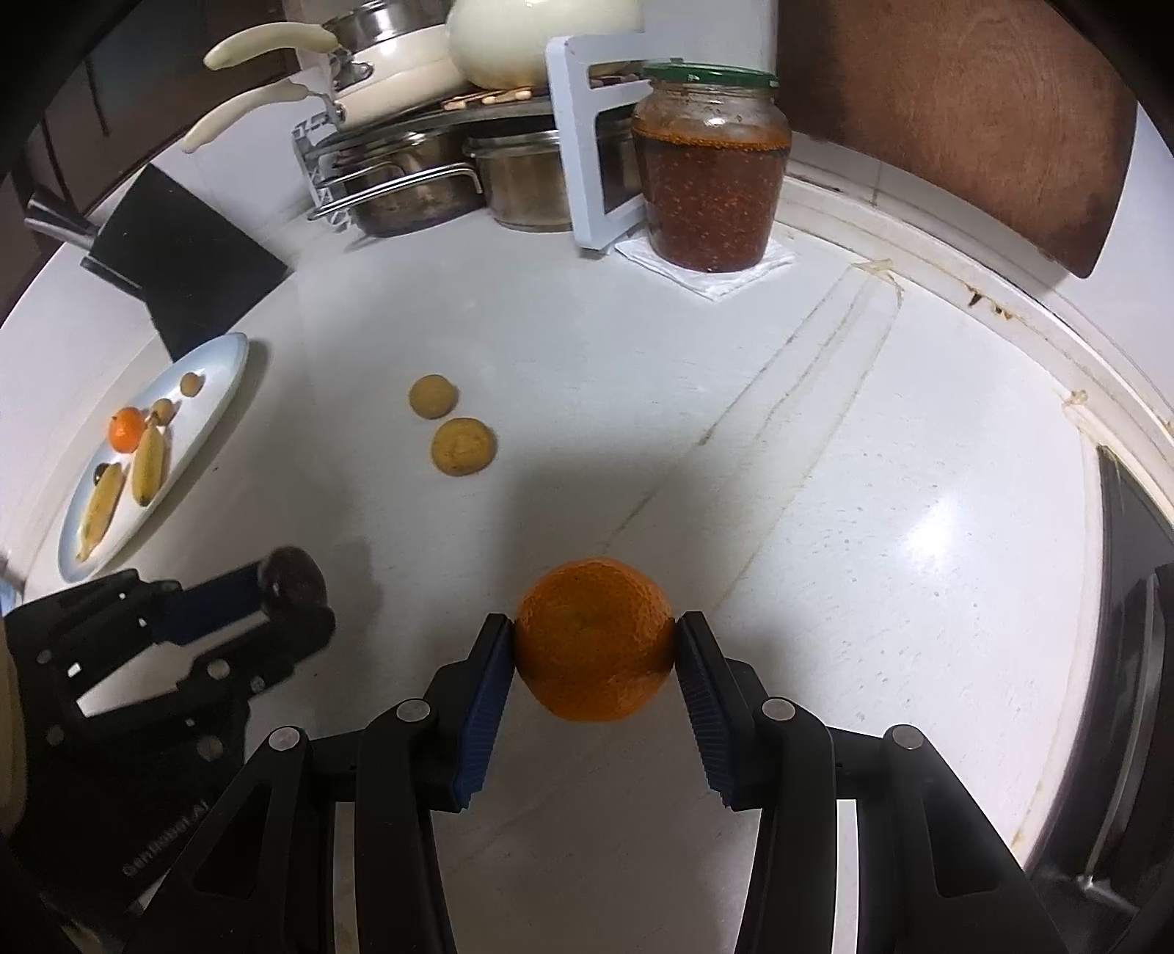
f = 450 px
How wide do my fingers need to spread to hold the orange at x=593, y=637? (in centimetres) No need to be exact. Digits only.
4
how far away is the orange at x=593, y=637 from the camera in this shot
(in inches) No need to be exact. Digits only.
4
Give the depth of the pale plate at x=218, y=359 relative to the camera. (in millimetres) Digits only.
289
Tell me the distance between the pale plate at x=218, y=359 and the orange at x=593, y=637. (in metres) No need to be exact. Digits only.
0.42
